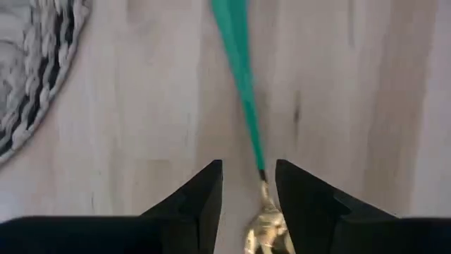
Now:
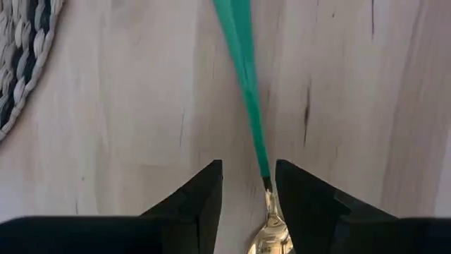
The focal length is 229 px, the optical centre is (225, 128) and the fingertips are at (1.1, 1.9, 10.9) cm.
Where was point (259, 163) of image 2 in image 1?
[256, 157]
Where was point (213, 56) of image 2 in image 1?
[213, 66]
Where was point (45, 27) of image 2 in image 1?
[69, 40]
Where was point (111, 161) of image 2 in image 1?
[124, 158]
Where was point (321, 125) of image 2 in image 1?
[310, 125]
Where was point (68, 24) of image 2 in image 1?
[88, 38]
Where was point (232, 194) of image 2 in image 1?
[231, 185]
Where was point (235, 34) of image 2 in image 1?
[234, 47]
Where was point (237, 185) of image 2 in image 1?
[236, 178]
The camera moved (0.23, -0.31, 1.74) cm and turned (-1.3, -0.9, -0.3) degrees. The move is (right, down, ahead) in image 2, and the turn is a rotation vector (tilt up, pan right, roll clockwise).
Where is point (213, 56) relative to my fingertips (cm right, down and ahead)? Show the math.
Match in image 1: (213, 66)
Lens distortion: small
Without the rotation = (213, 66) rotated by (1.3, 0.9, 0.3) degrees = (217, 60)
Parallax in x = 217 − 213 = 4 px, too small to triangulate
Depth by eye ≈ 11.7 cm
Right of the camera = (x − centre x) × depth ÷ focal length = (213 − 225) × 11.7 ÷ 229 = -0.6 cm
Down from the camera = (y − centre y) × depth ÷ focal length = (56 − 128) × 11.7 ÷ 229 = -3.7 cm
Offset = (right, down, depth) − fingertips = (-0.6, -3.7, 11.7) − (1.1, 1.9, 10.9) = (-1.7, -5.6, 0.8) cm
If I closed now, would that point be between the fingertips? no
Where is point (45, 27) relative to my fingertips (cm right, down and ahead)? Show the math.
Match in image 1: (69, 40)
Lens distortion: small
Without the rotation = (69, 40) rotated by (1.3, 0.9, 0.3) degrees = (73, 34)
Parallax in x = 73 − 45 = 28 px
Pixels from centre = 73 − 225 = -152 px
Depth = (focal length × move right − pixels from centre × move ahead) ÷ parallax = (229 × 0.23 − (-152) × 1.74) ÷ 28 = (52.67 − (-264.48)) ÷ 28 = 317.15 ÷ 28 = 11.3 cm
Right of the camera = (x − centre x) × depth ÷ focal length = (45 − 225) × 11.3 ÷ 229 = -8.9 cm
Down from the camera = (y − centre y) × depth ÷ focal length = (27 − 128) × 11.3 ÷ 229 = -5.0 cm
Offset = (right, down, depth) − fingertips = (-8.9, -5.0, 11.3) − (1.1, 1.9, 10.9) = (-10.0, -6.9, 0.4) cm
If I closed now, would that point be between the fingertips? no
